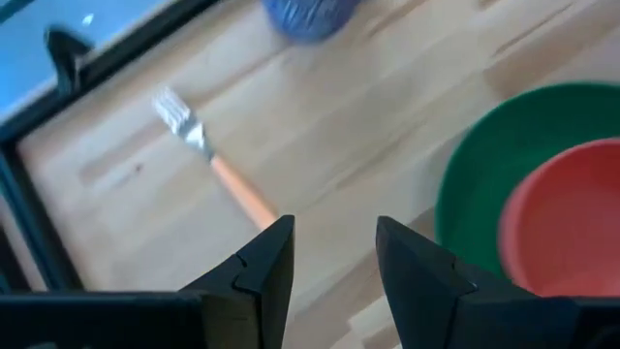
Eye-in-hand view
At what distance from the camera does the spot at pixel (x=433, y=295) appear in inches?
Estimated at 2.7in.
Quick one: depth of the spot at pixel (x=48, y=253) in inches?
13.0in.
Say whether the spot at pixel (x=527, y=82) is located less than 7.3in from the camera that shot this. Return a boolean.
False
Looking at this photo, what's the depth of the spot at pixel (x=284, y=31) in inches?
I'd say 13.2in.
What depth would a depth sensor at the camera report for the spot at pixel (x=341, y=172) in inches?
The spot at pixel (x=341, y=172) sits about 12.8in away.
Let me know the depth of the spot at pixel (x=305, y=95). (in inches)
Around 13.3in.
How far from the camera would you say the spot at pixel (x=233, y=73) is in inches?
Depth: 13.7in.
